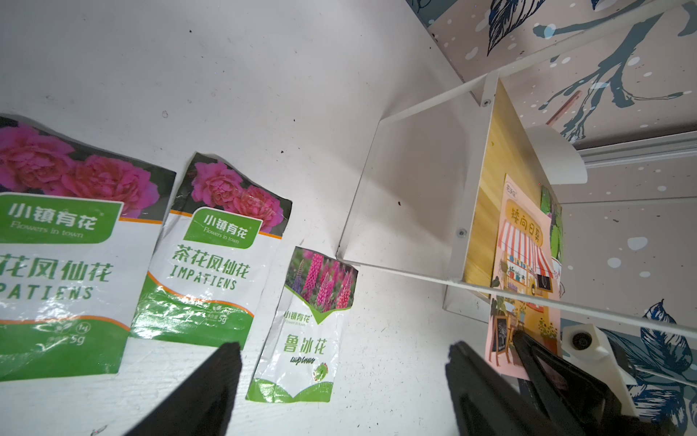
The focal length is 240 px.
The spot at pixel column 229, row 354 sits 8.7 cm from the camera.
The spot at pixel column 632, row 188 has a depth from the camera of 62.0 cm.
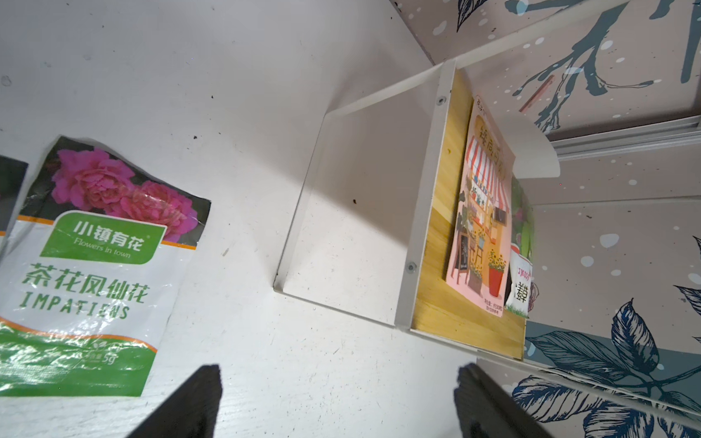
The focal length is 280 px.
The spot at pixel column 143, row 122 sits 20.6 cm from the camera.
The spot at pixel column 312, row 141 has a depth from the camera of 32.7 cm.
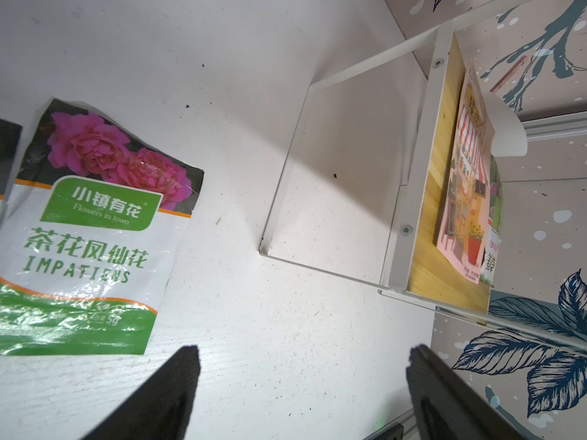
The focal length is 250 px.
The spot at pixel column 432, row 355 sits 8.5 cm from the camera.
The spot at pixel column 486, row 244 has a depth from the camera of 27.7 cm.
